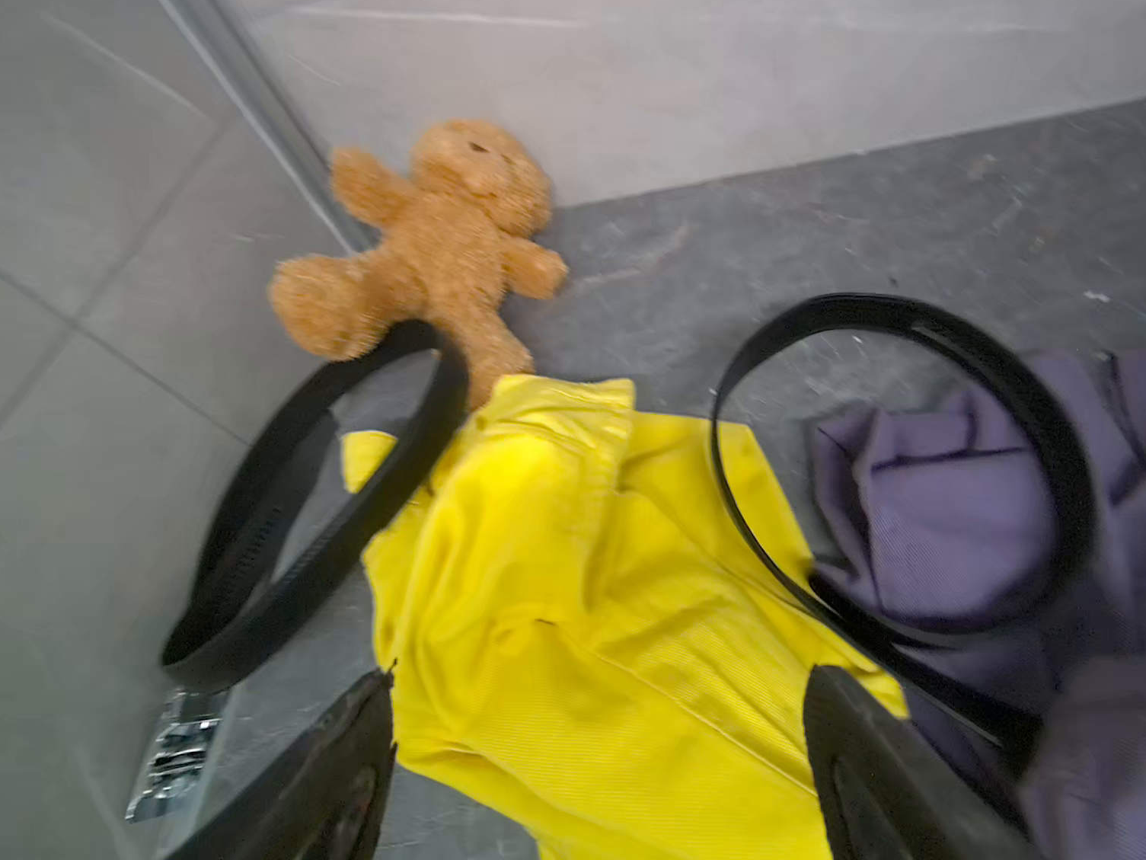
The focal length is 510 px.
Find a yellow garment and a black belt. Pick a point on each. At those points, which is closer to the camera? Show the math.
Yellow garment: at (604, 653), depth ≈ 26.5 cm
Black belt: at (914, 320), depth ≈ 39.1 cm
Compare the depths: 26.5 < 39.1
Closer: yellow garment
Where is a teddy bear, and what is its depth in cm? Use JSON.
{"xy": [457, 218], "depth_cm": 47.3}
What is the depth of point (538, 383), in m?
0.372
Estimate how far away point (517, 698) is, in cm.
25.8
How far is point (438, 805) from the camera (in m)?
0.307
